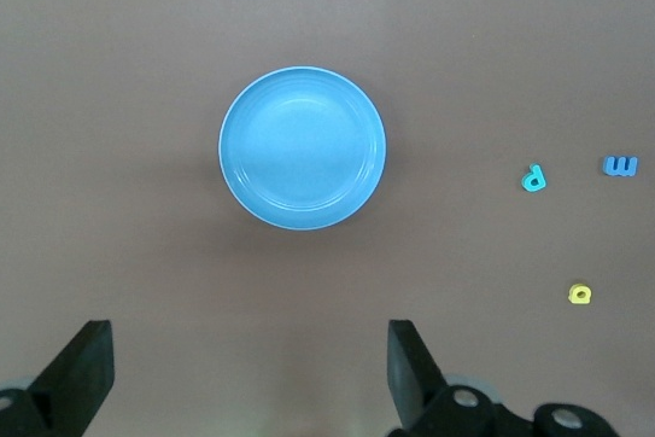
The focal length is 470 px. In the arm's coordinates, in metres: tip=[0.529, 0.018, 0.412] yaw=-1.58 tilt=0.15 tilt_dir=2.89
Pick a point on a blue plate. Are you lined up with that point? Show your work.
Blue plate: at (302, 150)
Where the gripper would land: (284, 126)
Offset right in the picture ≈ 0.020 m
Offset up in the picture ≈ -0.030 m
Picture right, in the arm's axes = (cos(yaw), sin(yaw)) = (cos(-1.58), sin(-1.58)) = (-0.009, -1.000)
Picture up, in the arm's axes = (-sin(yaw), cos(yaw)) = (1.000, -0.009)
Move = offset right × picture right + offset up × picture up = 0.020 × (-0.009, -1.000) + (-0.030) × (1.000, -0.009) = (-0.030, -0.020) m
Target = tip + move = (0.529, 0.018) + (-0.030, -0.020) = (0.499, -0.002) m
Length of the move = √((-0.030)² + (-0.020)²) = 0.036 m
Lined up (within 0.02 m)? 0.036 ≥ 0.02, so no
